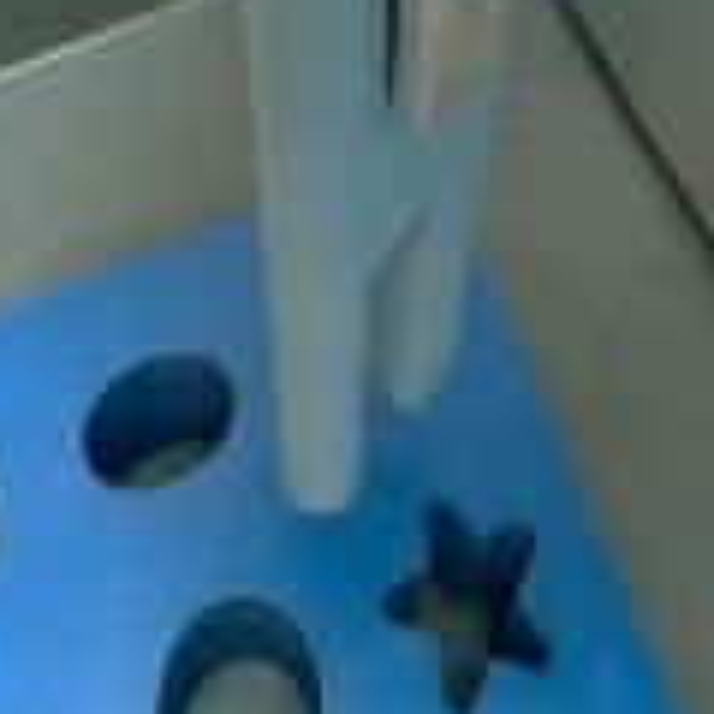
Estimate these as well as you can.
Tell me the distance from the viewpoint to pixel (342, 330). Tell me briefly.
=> Approximately 17.7 centimeters.
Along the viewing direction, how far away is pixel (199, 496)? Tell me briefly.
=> Its depth is about 26.9 centimeters.
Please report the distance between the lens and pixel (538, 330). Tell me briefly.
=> Approximately 35.3 centimeters.
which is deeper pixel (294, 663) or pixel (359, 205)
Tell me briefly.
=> My answer is pixel (294, 663).
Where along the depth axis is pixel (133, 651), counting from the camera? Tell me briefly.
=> Estimated at 25.3 centimeters.
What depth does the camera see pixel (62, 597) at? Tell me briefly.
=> It's 25.6 centimeters away.
